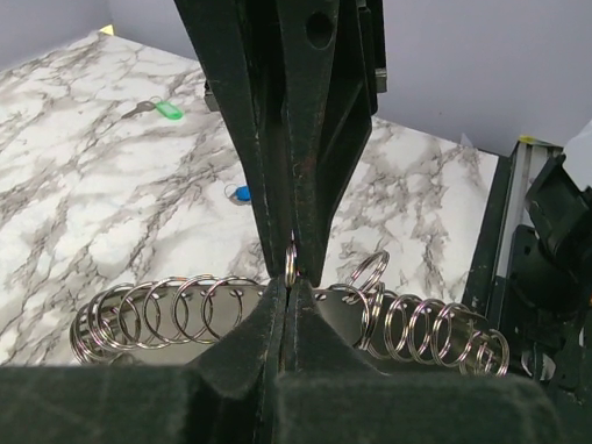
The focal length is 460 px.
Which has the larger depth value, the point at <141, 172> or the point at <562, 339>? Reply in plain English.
Farther: the point at <141, 172>

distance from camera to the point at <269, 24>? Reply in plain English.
Approximately 15 cm.

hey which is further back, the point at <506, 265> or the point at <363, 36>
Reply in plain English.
I think the point at <506, 265>.

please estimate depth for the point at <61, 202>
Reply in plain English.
49 cm or so.

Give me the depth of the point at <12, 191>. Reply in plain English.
I'd say 50 cm.

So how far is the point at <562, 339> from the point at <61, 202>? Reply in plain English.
Estimated: 52 cm.

